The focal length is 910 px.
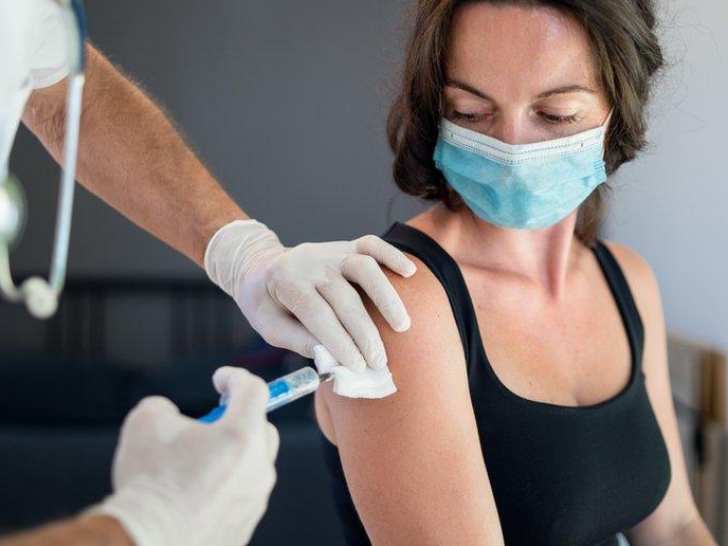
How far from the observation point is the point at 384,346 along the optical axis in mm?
1041

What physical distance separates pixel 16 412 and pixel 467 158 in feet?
8.24

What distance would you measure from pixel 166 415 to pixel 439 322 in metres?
0.44

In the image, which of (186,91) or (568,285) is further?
(186,91)

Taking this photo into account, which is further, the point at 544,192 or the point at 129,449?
the point at 544,192

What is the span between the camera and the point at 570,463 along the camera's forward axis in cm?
114

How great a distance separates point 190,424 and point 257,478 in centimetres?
7

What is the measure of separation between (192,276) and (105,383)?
0.88 metres

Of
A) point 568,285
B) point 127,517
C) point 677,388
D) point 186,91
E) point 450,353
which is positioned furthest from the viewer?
point 186,91

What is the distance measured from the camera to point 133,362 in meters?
4.13

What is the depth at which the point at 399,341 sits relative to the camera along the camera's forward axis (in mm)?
1039

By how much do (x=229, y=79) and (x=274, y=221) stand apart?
0.65 meters

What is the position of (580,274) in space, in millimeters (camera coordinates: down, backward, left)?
(2, -1418, -337)

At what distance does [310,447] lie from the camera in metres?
3.00

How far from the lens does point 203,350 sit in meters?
3.79

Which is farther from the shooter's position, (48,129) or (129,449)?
(48,129)

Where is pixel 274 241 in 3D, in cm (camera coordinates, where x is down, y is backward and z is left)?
(-4, -116, 11)

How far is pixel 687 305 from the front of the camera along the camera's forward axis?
2518mm

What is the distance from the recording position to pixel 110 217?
406 centimetres

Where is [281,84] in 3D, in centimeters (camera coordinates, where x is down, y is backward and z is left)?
(-83, -397, 36)

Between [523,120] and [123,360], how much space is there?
332cm

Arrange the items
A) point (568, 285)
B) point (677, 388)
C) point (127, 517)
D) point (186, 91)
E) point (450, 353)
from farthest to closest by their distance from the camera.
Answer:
1. point (186, 91)
2. point (677, 388)
3. point (568, 285)
4. point (450, 353)
5. point (127, 517)

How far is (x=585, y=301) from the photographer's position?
138 centimetres
